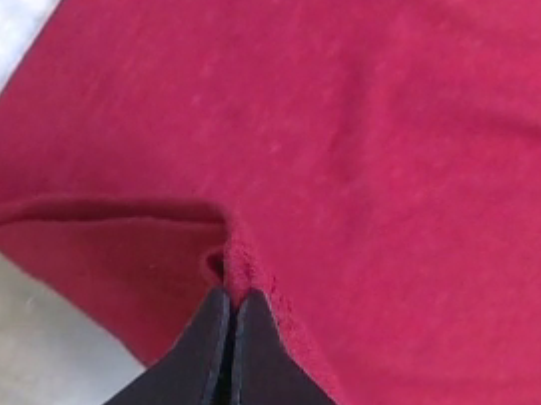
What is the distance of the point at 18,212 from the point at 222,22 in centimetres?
8.6

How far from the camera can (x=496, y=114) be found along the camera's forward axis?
0.954 ft

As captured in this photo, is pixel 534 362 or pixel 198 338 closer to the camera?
pixel 198 338

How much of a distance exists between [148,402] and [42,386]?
0.547 feet

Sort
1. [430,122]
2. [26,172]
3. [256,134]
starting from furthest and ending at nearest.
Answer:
[430,122], [256,134], [26,172]

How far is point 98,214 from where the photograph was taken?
0.22 m

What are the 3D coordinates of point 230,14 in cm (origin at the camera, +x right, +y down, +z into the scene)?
(-1.3, -6.0, 25.0)

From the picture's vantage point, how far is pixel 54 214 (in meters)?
0.23

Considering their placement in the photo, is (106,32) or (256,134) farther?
(256,134)

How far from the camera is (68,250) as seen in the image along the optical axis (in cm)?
21.1

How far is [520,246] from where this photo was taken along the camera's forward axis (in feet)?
0.99

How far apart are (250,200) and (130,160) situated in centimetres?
4.2

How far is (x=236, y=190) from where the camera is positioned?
0.26m

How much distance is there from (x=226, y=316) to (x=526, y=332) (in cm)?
21.3

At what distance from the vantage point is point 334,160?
26.9cm

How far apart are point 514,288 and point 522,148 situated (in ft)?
0.18

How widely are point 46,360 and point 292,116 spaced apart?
0.11 metres

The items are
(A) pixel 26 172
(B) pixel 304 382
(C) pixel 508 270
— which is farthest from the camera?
(C) pixel 508 270

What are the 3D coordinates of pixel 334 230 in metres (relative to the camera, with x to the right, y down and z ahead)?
(0.022, 0.010, 0.272)

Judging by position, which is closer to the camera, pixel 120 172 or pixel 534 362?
pixel 120 172

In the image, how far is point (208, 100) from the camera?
251 mm

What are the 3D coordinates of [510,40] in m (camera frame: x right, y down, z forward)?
(0.089, -0.060, 0.289)

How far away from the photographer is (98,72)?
0.778 feet
